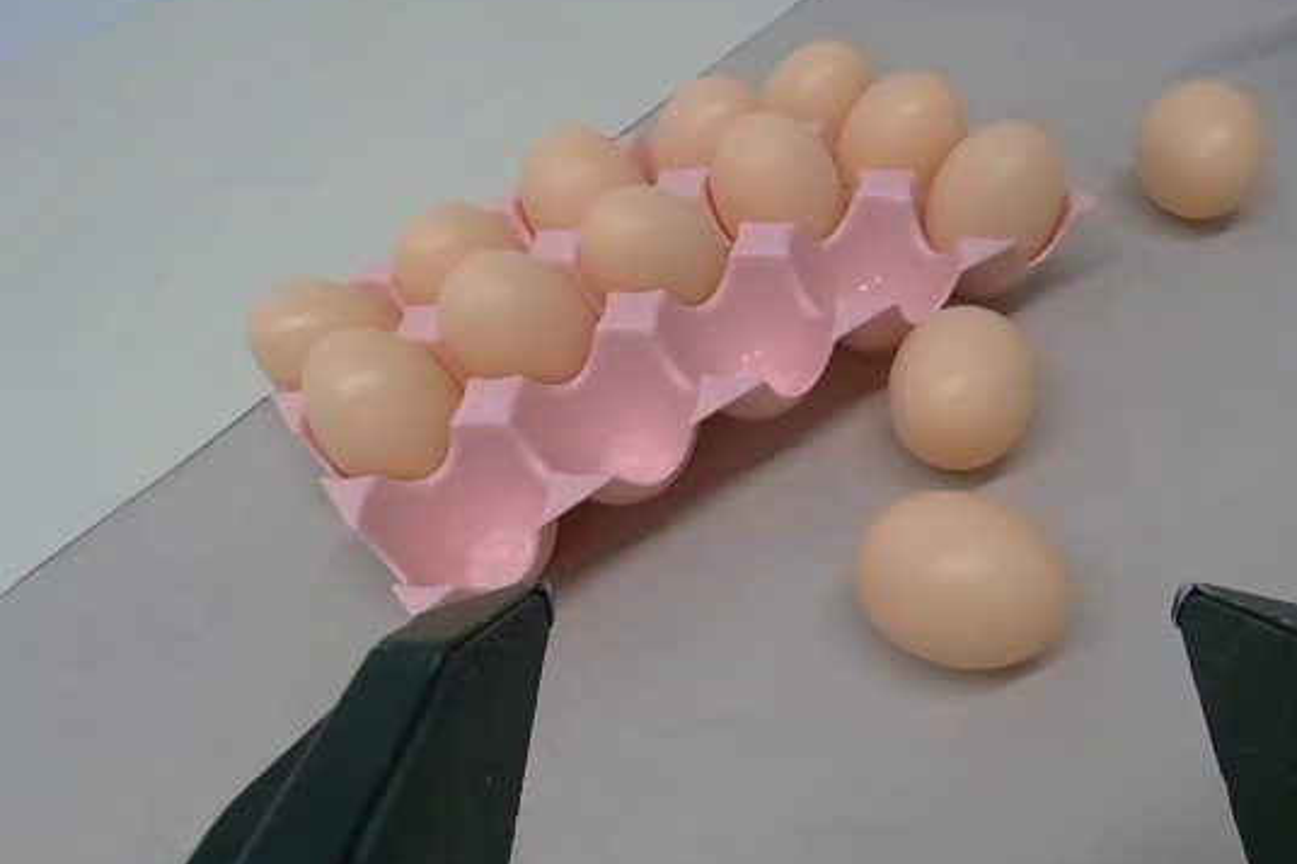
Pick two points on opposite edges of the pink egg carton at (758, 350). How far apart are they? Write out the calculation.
Physical size: about 21.4 cm
Edges: (340, 509), (1062, 236)
Size in the image = sqrt((1062 - 340)^2 + (509 - 236)^2) = 772 px
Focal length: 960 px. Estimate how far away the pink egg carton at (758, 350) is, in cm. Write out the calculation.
Depth = focal length * physical size / size in the image = 960 * 21.4 / 772 = 26.6 cm
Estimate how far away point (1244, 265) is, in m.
0.285
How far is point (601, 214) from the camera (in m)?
0.265
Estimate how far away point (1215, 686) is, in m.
0.099
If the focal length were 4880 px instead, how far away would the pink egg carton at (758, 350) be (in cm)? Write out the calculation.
Depth = focal length * physical size / size in the image = 4880 * 21.4 / 772 = 135.3 cm
